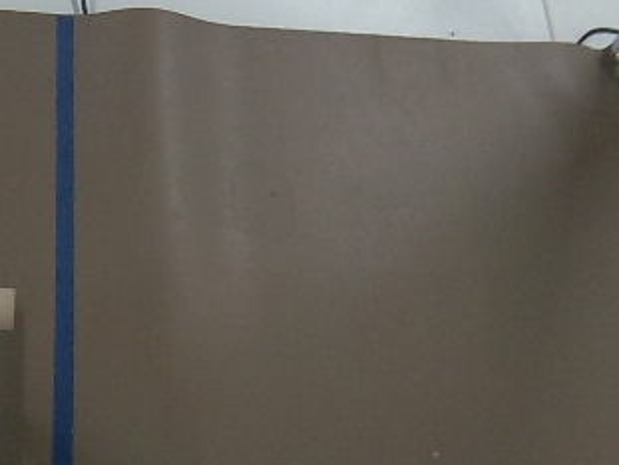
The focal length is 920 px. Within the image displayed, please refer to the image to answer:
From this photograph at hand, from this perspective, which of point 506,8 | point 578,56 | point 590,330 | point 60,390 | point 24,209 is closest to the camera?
point 60,390

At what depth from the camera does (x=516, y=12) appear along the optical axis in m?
0.791

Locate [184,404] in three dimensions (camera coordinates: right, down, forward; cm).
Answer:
(-6.5, 9.0, 47.6)

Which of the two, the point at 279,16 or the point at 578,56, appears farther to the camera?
the point at 279,16

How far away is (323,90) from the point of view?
0.578m

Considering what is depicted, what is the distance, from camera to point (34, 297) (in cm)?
47.5

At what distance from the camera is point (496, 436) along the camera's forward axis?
0.520 metres

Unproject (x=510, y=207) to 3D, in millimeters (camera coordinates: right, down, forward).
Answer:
(123, -15, 582)

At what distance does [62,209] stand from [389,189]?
19.4cm

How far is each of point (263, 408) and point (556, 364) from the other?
178mm

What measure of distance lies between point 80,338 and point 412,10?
1.386 ft

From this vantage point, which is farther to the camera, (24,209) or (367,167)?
(367,167)

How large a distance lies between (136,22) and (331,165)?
14.7cm

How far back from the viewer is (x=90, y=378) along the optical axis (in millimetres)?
466

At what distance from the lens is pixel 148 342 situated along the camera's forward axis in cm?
48.3

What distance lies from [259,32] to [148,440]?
265 mm

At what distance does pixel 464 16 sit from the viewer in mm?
773

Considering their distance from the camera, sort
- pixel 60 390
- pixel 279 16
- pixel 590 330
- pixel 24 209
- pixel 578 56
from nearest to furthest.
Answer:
pixel 60 390
pixel 24 209
pixel 590 330
pixel 578 56
pixel 279 16

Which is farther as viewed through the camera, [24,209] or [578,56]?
[578,56]

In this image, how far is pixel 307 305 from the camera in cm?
51.8

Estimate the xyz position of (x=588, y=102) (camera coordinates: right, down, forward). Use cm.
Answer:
(18.3, -8.6, 63.1)

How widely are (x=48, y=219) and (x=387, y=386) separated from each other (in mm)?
207

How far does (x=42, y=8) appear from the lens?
664mm
